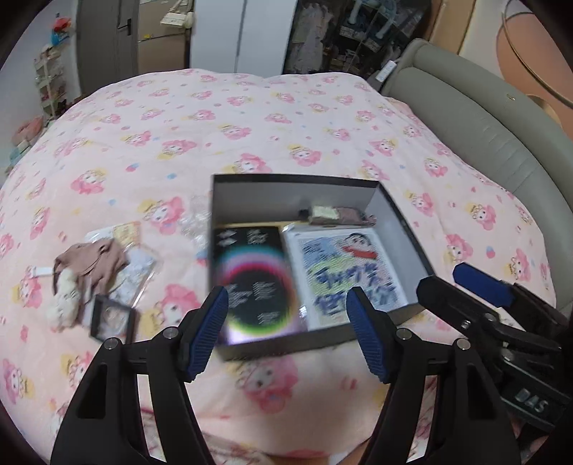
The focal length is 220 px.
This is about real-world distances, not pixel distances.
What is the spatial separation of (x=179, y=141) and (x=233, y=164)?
0.18 meters

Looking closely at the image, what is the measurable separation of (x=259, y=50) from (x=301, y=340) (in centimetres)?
195.9

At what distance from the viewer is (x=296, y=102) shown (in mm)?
767

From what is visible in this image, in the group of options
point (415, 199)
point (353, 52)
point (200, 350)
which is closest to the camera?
point (200, 350)

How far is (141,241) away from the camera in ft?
1.06

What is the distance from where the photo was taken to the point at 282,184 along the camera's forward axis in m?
0.34

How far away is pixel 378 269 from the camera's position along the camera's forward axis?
1.096ft

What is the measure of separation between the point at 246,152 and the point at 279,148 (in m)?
0.09

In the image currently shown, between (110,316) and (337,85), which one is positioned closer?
(110,316)

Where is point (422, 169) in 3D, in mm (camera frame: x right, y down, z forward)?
(399, -188, 527)

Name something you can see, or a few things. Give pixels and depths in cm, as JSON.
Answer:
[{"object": "open black box", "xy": [394, 211], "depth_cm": 34.3}, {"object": "black booklet", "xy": [252, 279], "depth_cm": 29.3}, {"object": "pink bedspread", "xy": [286, 118], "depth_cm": 66.5}]

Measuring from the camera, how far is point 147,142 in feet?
1.58

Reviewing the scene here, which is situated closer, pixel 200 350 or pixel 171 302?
pixel 200 350

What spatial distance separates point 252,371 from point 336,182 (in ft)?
1.04

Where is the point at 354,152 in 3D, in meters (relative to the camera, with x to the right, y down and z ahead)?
(0.208, -0.241, 0.593)

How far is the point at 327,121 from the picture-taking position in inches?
27.65

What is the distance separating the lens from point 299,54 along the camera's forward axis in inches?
55.96

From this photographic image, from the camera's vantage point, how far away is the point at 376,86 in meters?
1.15
